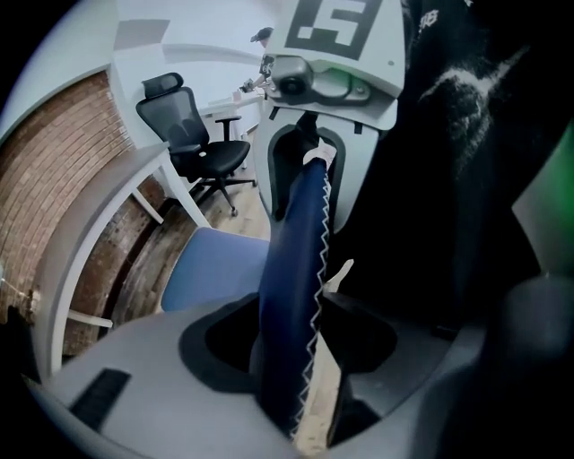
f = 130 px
Prompt: I need to know which is nearer the camera, point <249, 139> or point <281, 154>.
Response: Point <281, 154>.

Prompt: I need to know which is nearer the camera, point <274, 164> or point <201, 187>.
Response: Point <274, 164>.

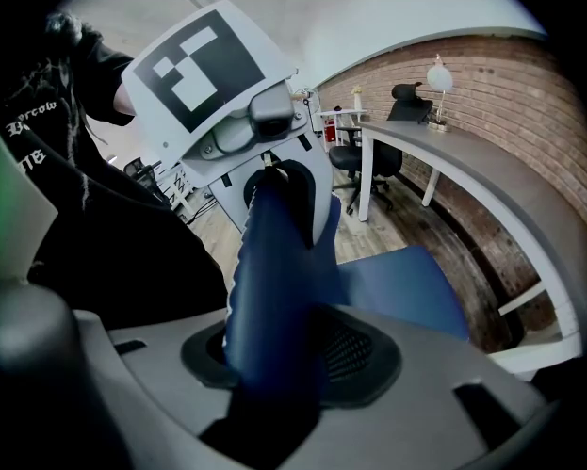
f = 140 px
Prompt: I need to know which is nearer the camera, point <222, 223> or point <328, 191>.
Response: Point <328, 191>.

Prompt: I need to know which is nearer the camera, point <247, 144> or point <391, 183>.
Response: Point <247, 144>.

